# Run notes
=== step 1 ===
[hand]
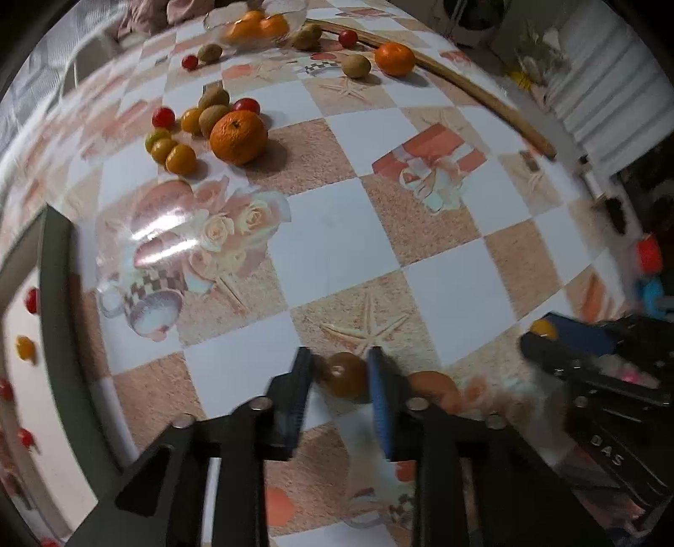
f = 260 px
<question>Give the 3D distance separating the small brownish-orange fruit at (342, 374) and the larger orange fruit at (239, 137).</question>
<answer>14.2cm.</answer>
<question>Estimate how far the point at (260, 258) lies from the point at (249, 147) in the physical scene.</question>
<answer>6.9cm.</answer>
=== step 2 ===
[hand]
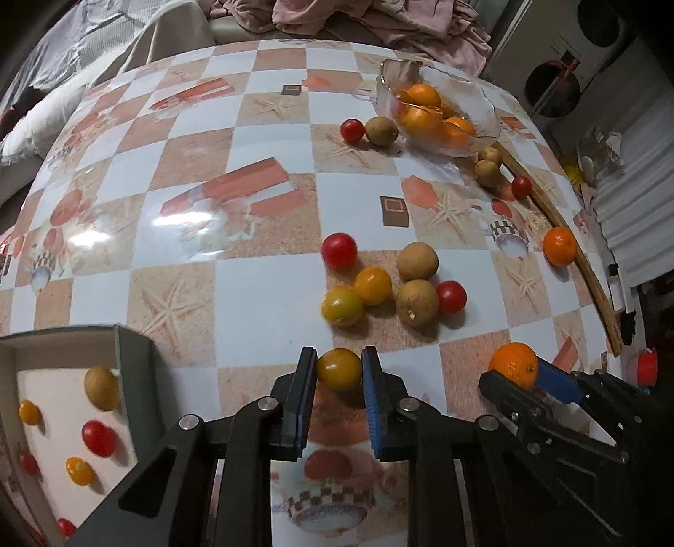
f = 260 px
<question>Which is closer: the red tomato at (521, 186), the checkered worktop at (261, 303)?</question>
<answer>The checkered worktop.</answer>
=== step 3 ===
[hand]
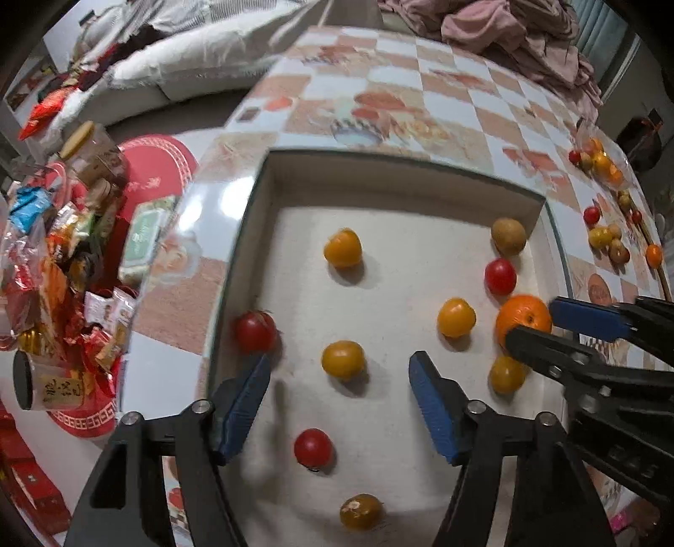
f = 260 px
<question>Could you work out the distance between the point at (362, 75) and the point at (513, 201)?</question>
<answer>23.4cm.</answer>
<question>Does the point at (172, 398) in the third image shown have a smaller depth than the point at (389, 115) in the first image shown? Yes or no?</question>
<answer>Yes.</answer>
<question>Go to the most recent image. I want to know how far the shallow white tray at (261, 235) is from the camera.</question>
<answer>15.4cm.</answer>
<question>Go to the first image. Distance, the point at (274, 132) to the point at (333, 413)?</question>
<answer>18.6cm.</answer>
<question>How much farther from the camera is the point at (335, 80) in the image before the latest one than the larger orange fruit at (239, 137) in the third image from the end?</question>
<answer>10.0cm.</answer>
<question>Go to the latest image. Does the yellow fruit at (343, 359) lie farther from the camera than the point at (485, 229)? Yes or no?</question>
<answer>No.</answer>
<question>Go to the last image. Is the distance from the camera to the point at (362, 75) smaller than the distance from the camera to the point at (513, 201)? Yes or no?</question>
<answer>No.</answer>
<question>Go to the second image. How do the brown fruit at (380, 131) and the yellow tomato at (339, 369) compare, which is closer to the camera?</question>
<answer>The yellow tomato.</answer>
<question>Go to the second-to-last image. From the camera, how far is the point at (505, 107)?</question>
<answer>28.5cm.</answer>
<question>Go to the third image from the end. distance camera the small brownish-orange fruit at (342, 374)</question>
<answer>11.6cm.</answer>
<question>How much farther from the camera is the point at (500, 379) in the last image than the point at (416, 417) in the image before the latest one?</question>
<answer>4.8cm.</answer>
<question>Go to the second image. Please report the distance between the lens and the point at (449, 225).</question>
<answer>18.2cm.</answer>
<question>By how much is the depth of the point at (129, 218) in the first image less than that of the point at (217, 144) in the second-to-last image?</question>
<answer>3.7cm.</answer>
